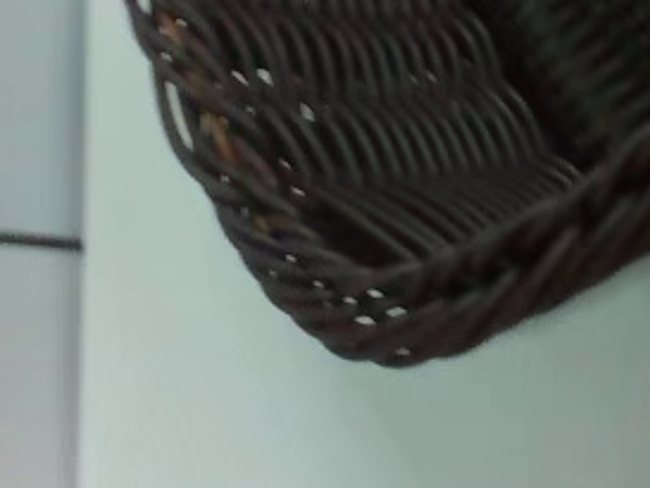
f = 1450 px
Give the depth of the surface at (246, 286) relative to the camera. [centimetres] 40.7 centimetres.
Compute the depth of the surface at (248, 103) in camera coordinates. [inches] 11.1 inches.
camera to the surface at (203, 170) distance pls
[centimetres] 27.8 centimetres.
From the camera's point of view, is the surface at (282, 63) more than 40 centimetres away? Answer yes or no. No.
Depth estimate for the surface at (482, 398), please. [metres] 0.357 metres.
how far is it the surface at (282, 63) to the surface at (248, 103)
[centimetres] 1.8 centimetres.
